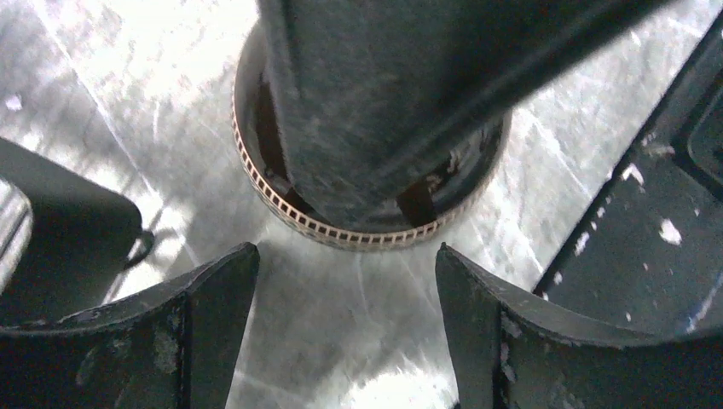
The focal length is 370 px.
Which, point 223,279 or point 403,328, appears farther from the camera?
point 403,328

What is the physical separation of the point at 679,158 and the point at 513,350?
15.5cm

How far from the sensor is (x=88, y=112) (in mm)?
152

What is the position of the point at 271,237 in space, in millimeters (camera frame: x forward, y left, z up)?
(155, 37, -13)

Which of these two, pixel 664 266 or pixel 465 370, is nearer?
pixel 465 370

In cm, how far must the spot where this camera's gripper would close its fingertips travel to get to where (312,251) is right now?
1.6

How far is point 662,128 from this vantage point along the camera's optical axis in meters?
0.170

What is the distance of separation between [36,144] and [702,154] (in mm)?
286

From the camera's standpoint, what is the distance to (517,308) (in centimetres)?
8.4

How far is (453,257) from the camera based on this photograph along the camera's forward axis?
126mm

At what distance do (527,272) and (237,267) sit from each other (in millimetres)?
122

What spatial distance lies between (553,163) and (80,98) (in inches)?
8.16

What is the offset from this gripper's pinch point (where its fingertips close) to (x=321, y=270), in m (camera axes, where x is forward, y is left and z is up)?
(0.007, 0.010, -0.009)

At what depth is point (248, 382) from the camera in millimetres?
151

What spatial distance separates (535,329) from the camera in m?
0.068

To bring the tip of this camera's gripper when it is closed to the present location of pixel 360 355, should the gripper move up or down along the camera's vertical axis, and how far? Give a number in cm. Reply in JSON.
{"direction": "down", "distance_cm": 4.5}

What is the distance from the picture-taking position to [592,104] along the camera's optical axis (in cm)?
17.0

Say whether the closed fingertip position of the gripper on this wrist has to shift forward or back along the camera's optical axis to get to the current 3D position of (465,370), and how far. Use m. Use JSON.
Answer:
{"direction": "back", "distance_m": 0.040}

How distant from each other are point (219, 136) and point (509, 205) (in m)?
0.130

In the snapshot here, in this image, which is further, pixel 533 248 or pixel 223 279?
pixel 533 248

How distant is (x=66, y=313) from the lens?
0.109 m

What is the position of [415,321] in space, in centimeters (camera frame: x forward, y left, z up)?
(15.8, -2.4, -4.9)

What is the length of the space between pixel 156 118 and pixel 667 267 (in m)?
0.235

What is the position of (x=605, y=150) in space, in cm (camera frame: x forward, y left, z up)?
(16.9, -11.4, 2.6)

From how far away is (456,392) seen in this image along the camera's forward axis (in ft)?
0.516
